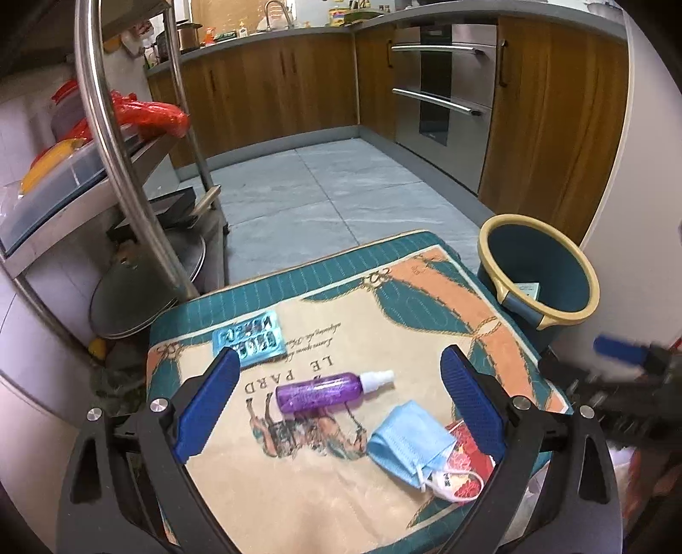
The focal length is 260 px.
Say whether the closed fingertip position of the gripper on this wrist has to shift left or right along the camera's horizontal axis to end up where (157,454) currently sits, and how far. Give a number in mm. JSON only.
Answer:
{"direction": "left", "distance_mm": 45}

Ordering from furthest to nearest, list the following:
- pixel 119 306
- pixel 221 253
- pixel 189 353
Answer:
pixel 221 253 → pixel 119 306 → pixel 189 353

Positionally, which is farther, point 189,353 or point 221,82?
point 221,82

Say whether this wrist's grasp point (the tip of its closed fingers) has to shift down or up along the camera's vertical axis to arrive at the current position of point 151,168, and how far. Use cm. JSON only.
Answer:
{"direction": "up", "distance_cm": 19.9}

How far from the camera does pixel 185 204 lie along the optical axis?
63.9 centimetres

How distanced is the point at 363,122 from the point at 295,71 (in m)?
0.544

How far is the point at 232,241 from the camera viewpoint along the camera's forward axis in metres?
0.870

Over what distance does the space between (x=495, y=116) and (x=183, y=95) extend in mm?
921

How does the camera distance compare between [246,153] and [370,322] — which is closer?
[370,322]

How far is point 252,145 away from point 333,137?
52.3cm

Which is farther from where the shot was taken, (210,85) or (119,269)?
(210,85)

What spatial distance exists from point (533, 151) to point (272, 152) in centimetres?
142.7

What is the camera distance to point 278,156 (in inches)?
56.79

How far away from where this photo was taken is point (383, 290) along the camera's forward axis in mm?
370

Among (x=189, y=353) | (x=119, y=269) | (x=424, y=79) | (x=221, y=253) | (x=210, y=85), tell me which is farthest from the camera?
(x=210, y=85)

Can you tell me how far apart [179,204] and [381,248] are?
566 mm

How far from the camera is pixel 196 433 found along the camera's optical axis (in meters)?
0.064

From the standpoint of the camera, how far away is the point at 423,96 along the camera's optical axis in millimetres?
767

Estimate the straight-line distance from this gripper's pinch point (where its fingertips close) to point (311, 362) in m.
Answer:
0.188

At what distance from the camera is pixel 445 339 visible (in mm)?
307

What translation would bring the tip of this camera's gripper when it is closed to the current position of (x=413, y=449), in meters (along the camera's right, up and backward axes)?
(0.065, -0.113, -0.056)

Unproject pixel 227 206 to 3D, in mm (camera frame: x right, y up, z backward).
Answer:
(-491, 321, -1059)

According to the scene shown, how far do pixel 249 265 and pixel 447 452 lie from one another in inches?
28.92

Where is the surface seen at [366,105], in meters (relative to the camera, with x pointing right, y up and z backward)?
(0.167, 1.035, -1.313)

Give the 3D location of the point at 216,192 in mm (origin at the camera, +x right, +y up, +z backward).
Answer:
(-360, 257, -689)

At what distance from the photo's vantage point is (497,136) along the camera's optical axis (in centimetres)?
58.6

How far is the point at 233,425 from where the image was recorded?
0.812ft
